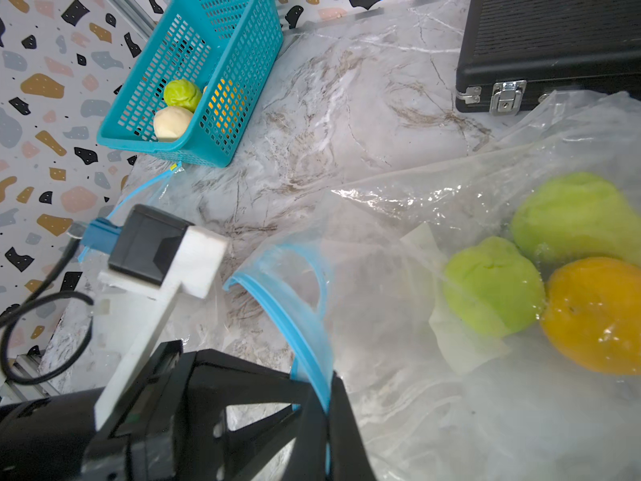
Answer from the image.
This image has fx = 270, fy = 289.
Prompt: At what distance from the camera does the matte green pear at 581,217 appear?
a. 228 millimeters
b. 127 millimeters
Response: a.

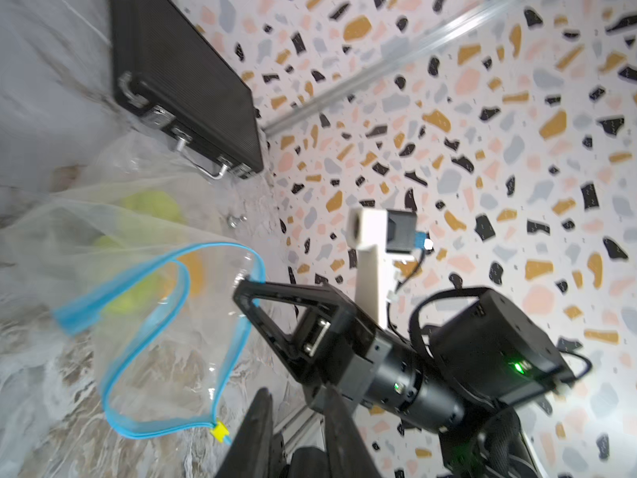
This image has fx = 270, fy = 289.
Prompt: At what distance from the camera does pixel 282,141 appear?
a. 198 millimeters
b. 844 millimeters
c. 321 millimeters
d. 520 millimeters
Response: b.

